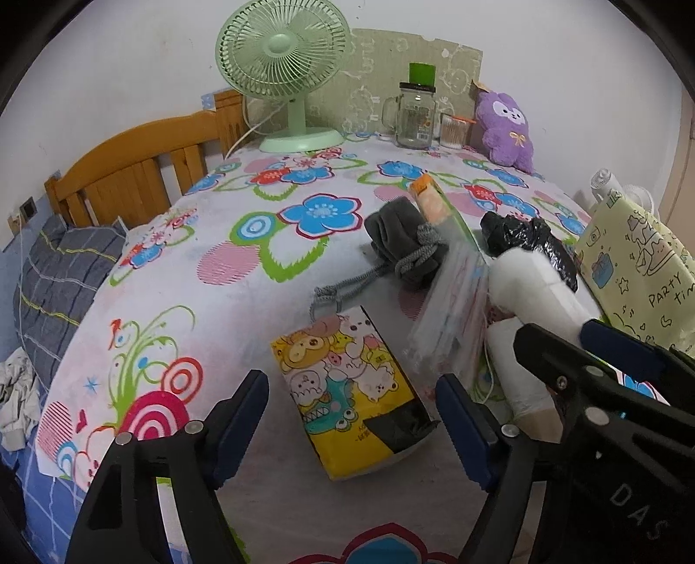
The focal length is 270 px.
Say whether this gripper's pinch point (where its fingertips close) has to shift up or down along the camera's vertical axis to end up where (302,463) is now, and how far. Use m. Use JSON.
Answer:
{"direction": "down", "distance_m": 0.038}

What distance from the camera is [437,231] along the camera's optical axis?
0.158 m

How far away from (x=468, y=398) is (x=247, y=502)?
4.12 inches

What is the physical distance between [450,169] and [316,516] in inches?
18.23

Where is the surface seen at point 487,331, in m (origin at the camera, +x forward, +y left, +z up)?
(0.147, -0.083, -0.017)

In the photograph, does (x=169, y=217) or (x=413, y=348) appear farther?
(x=169, y=217)

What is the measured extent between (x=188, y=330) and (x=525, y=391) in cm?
20.4

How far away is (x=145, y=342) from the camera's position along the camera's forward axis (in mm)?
144

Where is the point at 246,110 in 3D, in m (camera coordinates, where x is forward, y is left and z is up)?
(0.484, 0.251, 0.465)

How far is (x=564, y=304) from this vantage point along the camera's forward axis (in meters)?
0.119

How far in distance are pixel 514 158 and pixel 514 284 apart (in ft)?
1.635

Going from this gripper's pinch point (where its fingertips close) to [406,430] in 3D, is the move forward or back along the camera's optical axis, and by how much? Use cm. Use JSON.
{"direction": "back", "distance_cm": 3.5}

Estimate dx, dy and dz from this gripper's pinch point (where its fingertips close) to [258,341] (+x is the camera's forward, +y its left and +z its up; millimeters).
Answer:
(20, 54, 12)

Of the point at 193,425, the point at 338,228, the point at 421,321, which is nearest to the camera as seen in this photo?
the point at 193,425

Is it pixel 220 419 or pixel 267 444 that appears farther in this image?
pixel 267 444

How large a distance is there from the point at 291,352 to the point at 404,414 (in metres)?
0.056

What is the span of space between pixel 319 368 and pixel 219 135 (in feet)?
2.152

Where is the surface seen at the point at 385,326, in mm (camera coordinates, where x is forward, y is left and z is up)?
(160, -21, -14)

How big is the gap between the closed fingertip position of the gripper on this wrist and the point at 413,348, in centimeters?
3.8

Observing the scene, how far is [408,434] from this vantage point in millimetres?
95

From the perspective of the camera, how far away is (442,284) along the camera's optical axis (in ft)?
0.489

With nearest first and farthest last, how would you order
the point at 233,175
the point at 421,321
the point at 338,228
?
the point at 421,321
the point at 338,228
the point at 233,175

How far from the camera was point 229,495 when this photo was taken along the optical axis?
3.53 inches

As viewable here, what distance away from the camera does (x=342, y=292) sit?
0.179 m

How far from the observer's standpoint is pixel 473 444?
0.069 meters

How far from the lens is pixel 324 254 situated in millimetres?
208

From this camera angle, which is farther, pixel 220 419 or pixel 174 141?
pixel 174 141
